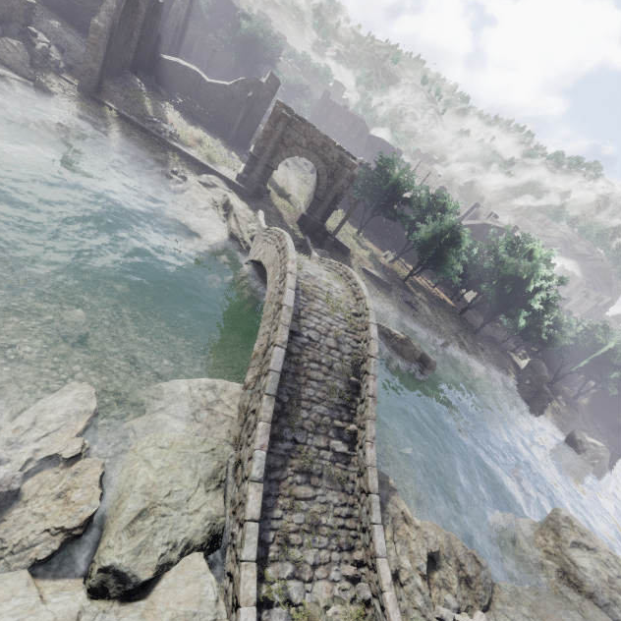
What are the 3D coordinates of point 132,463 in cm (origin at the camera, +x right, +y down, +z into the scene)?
(-402, 345, 707)

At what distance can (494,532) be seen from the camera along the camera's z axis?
50.2ft

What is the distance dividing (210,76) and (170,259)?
5095cm

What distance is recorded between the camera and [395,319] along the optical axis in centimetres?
2803

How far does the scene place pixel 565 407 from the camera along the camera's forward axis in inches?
1899

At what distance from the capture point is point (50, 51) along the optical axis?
61.6 feet

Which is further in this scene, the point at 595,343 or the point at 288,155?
the point at 595,343

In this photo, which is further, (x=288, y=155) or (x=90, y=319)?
(x=288, y=155)

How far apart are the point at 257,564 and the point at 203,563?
1.33 meters

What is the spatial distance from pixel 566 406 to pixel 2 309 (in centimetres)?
6493

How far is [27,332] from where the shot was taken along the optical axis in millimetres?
8982

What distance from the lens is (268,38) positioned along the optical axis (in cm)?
5043

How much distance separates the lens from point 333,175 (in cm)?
2407

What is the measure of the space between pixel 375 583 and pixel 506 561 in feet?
36.9

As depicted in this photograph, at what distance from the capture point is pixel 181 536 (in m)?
6.48

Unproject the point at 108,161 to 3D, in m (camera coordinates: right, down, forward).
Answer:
(-11.24, -8.28, 17.53)

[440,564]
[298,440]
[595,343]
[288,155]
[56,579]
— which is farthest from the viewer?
[595,343]

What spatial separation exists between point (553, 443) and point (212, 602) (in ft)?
125

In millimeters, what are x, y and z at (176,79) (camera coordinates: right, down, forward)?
(-11938, -20587, 28054)

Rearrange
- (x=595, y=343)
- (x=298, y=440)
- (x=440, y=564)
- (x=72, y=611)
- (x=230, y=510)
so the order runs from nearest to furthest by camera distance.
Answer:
(x=72, y=611)
(x=230, y=510)
(x=298, y=440)
(x=440, y=564)
(x=595, y=343)

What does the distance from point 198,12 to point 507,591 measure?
3023 inches

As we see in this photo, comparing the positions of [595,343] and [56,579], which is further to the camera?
[595,343]

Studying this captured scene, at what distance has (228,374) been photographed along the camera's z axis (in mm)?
12413
